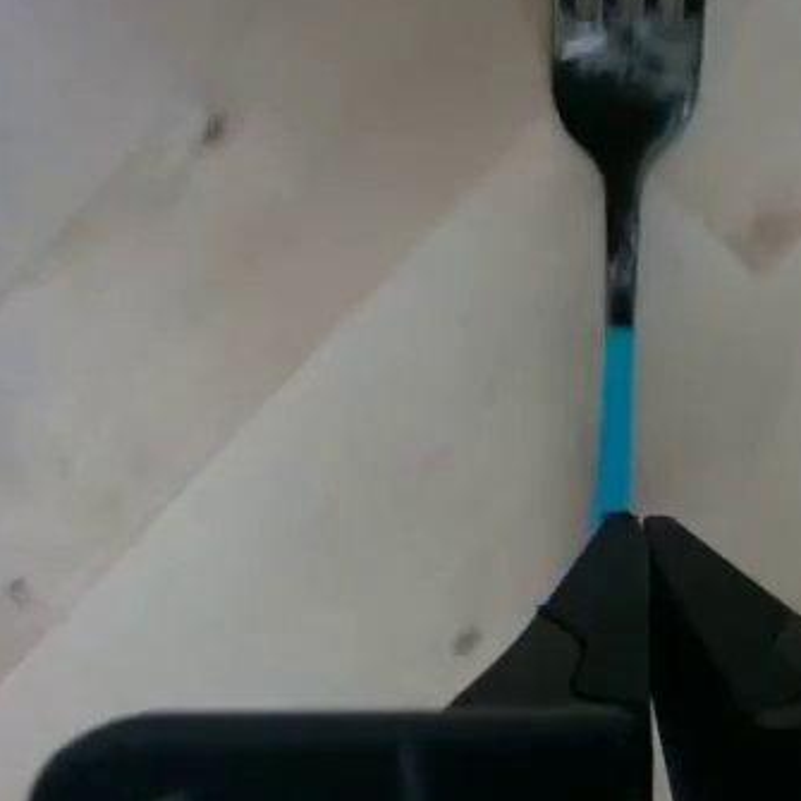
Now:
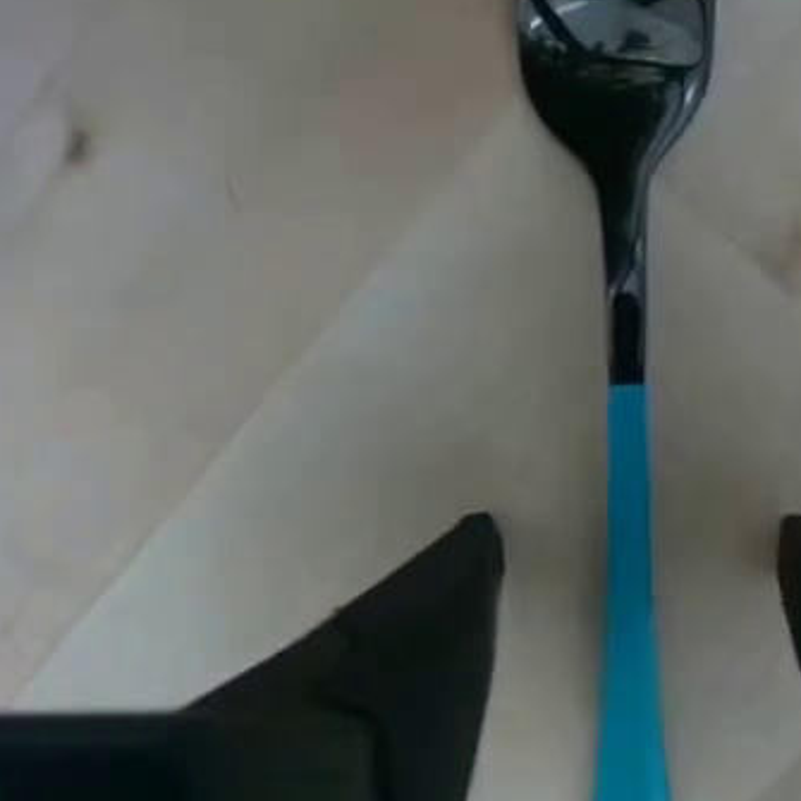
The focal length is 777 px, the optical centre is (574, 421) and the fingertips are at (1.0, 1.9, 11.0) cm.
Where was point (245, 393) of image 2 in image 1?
[314, 332]
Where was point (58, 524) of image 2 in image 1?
[160, 427]
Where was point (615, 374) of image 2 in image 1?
[610, 325]
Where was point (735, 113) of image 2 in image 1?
[718, 127]
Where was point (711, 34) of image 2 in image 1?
[700, 63]
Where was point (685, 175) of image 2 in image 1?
[677, 176]
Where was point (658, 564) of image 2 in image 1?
[638, 492]
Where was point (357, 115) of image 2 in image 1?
[421, 117]
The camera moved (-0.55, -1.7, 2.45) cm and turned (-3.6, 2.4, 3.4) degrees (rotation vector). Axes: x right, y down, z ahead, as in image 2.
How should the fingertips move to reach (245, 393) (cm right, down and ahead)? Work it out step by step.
Same point in image 1: (314, 332)
Lens distortion: small
With the camera's turn undone = (314, 332) rotated by (3.6, -2.4, -3.4) degrees = (268, 297)
Parallax in y = 297 - 393 = -96 px
Pixels from centre = 297 - 421 = -124 px
Depth = (focal length * move down - pixels from centre * move ahead) / parallax = (777 * (-1.7) - (-124) * 2.45) / (-96) = (-1320.9 - (-303.8)) / (-96) = -1017.1 / (-96) = 10.6 cm
Right of the camera = (x - centre x) * depth / focal length = (245 - 574) * 10.6 / 777 = -4.5 cm
Down from the camera = (y - centre y) * depth / focal length = (393 - 421) * 10.6 / 777 = -0.4 cm
Offset = (right, down, depth) - fingertips = (-4.5, -0.4, 10.6) - (1.0, 1.9, 11.0) = (-5.5, -2.3, -0.4) cm
If I closed now, would that point be between the fingertips? no
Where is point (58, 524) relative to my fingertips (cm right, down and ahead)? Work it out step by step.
Same point in image 1: (160, 427)
Lens distortion: small
With the camera's turn undone = (160, 427) rotated by (3.6, -2.4, -3.4) degrees = (117, 404)
Parallax in y = 404 - 524 = -120 px
Pixels from centre = 404 - 421 = -17 px
Depth = (focal length * move down - pixels from centre * move ahead) / parallax = (777 * (-1.7) - (-17) * 2.45) / (-120) = (-1320.9 - (-41.65)) / (-120) = -1279.25 / (-120) = 10.7 cm
Right of the camera = (x - centre x) * depth / focal length = (58 - 574) * 10.7 / 777 = -7.1 cm
Down from the camera = (y - centre y) * depth / focal length = (524 - 421) * 10.7 / 777 = 1.4 cm
Offset = (right, down, depth) - fingertips = (-7.1, 1.4, 10.7) - (1.0, 1.9, 11.0) = (-8.1, -0.5, -0.3) cm
If I closed now, would that point be between the fingertips? no
